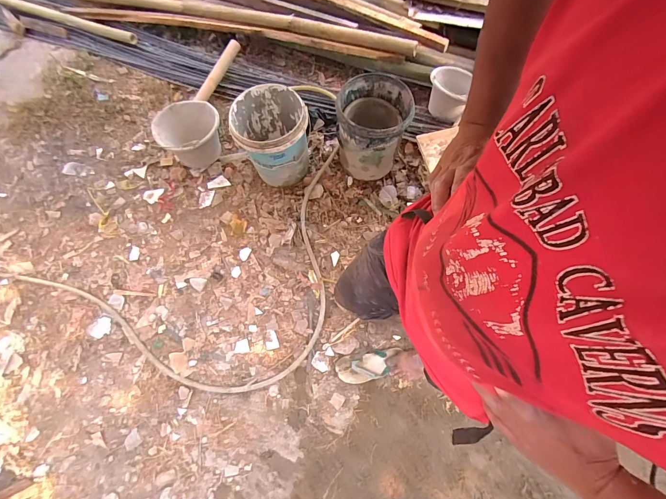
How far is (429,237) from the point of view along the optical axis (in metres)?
0.427

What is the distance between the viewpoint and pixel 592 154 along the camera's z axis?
19.3 centimetres

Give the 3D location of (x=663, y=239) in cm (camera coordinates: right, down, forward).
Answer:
(16.6, -0.5, 16.8)

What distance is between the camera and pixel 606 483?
0.378 m

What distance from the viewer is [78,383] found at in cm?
130.8

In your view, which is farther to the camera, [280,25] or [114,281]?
[280,25]

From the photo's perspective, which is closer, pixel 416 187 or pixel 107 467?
pixel 107 467

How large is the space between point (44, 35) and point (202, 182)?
1.287 m

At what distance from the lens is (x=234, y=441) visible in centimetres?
122.9

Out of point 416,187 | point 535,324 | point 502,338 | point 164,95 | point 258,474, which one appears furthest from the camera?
point 164,95

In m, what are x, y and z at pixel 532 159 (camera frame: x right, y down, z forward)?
(0.149, -0.067, 0.248)

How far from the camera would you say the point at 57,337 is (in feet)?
4.490

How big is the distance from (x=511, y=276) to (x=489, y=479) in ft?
3.871

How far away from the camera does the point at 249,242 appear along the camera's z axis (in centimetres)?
149.7

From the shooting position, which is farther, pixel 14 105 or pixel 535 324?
pixel 14 105

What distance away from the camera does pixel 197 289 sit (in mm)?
1428

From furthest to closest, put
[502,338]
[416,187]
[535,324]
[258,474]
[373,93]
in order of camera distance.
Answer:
[416,187] > [373,93] > [258,474] > [502,338] > [535,324]

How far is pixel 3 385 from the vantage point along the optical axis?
4.271 feet

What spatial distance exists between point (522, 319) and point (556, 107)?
6.37 inches

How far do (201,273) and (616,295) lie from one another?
1.443m

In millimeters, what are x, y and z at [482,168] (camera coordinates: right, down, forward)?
(146, -80, 326)

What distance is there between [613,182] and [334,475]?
1.265 m

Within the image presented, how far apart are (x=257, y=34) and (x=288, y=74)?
0.272m
